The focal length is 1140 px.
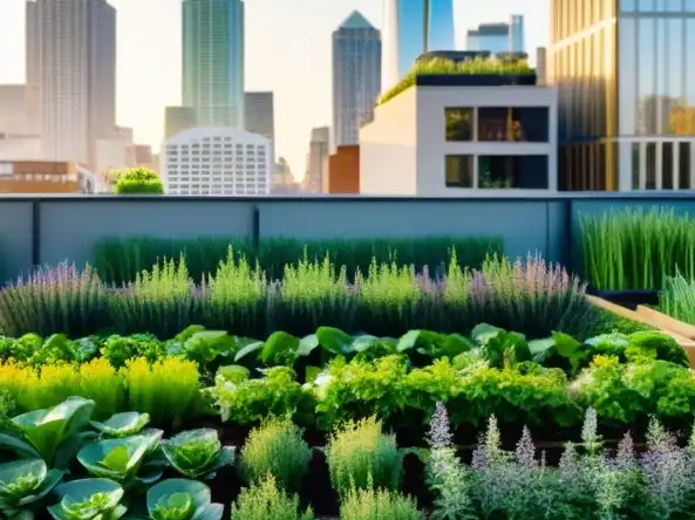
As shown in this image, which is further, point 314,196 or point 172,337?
point 314,196

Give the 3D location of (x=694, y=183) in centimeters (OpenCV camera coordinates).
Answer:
(981, -217, 3294)

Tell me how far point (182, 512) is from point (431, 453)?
36.9 inches

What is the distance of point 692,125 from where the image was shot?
3297 cm

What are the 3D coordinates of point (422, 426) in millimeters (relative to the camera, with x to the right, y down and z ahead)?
(282, 630, 4318)

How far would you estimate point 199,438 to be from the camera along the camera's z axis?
3861 mm

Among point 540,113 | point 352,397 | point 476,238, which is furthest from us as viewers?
point 540,113

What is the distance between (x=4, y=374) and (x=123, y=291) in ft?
8.19

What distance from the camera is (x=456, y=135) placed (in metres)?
26.4

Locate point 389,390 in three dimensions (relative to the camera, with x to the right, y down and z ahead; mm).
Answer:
(155, 483, 4224)

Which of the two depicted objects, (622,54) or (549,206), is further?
(622,54)

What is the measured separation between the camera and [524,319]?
6589 millimetres

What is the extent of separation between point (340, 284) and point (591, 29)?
29732 mm

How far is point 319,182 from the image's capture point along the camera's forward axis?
204 feet

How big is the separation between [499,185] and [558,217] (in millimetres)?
18070

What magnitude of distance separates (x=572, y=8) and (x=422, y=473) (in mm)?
34793

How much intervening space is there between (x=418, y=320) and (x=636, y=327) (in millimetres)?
1207

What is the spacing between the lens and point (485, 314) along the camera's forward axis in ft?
21.8

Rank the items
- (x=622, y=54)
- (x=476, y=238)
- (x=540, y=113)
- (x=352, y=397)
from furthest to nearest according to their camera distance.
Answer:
(x=622, y=54) > (x=540, y=113) > (x=476, y=238) > (x=352, y=397)

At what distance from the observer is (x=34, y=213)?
9150 millimetres

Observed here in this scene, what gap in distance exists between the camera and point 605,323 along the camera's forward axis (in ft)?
21.9

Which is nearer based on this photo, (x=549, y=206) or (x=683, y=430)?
(x=683, y=430)

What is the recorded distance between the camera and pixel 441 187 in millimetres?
26578
